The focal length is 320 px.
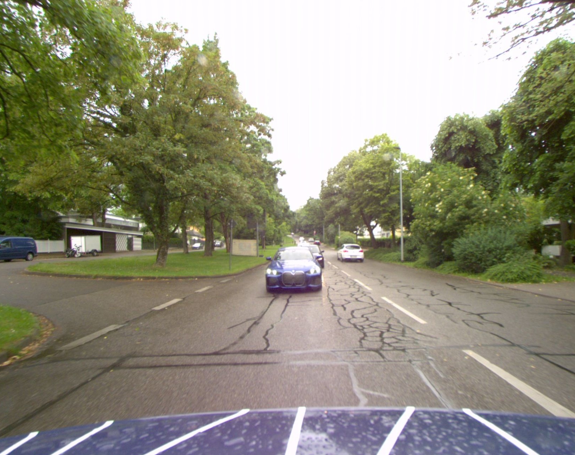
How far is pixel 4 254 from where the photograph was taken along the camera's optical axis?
74.7 feet

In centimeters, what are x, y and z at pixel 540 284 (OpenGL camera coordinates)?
(940, -211, -1131)

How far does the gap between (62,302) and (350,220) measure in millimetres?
36258

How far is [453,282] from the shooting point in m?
12.6

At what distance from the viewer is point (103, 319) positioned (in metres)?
7.79

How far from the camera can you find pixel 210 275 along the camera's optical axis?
16.3m

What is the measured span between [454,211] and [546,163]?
509 centimetres

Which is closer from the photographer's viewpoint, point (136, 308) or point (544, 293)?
point (136, 308)

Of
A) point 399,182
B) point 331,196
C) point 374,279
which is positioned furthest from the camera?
point 331,196

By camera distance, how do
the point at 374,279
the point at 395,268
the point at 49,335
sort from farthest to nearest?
1. the point at 395,268
2. the point at 374,279
3. the point at 49,335

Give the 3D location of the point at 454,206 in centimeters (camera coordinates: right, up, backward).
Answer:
(826, 97, -1543)

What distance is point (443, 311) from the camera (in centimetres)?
721

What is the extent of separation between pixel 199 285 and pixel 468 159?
20277 millimetres

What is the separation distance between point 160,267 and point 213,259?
972cm

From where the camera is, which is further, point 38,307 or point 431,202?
point 431,202

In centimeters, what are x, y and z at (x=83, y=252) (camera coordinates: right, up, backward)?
(-1953, -251, -3184)

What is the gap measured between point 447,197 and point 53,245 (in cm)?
3744

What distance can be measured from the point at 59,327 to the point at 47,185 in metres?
13.6

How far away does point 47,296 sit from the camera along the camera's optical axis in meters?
10.2

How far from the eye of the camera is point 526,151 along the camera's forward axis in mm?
16388

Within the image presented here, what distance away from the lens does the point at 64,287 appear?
39.8 ft

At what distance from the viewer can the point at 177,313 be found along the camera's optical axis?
8.28 m

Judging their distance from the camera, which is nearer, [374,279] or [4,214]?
[374,279]
